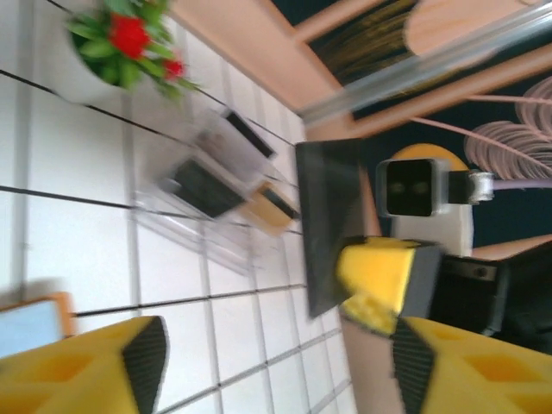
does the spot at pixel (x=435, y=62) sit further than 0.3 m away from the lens yes
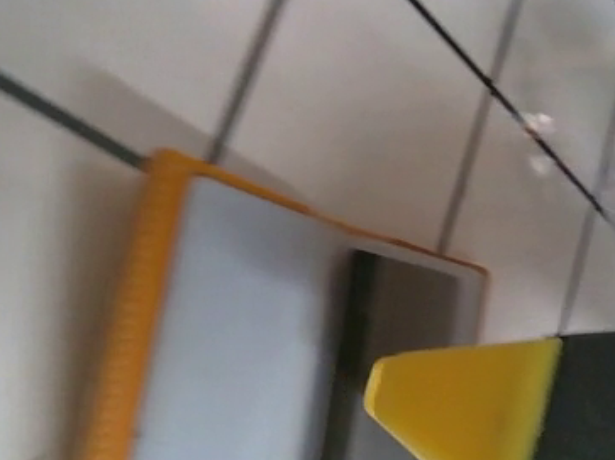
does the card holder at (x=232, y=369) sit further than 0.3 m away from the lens no
